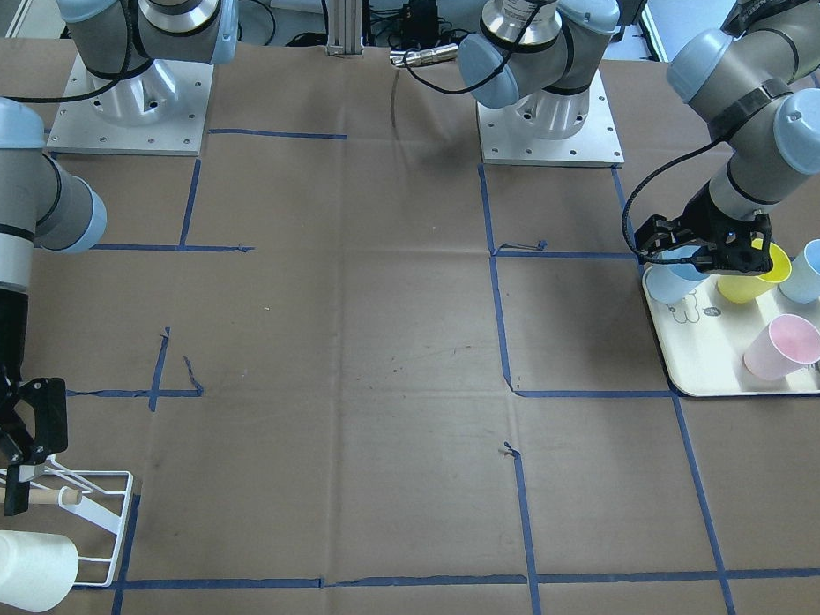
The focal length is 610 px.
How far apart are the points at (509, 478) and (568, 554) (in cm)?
11.3
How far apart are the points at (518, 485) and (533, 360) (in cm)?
18.5
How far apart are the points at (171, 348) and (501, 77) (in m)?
0.613
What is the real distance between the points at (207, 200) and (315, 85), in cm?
32.3
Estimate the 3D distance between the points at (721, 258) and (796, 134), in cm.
16.4
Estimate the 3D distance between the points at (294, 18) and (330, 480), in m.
1.994
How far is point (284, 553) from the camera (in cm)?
74.6
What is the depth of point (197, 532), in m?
0.757
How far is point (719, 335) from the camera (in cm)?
92.8
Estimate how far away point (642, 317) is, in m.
0.939
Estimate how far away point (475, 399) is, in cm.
86.0
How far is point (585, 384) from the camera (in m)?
0.880
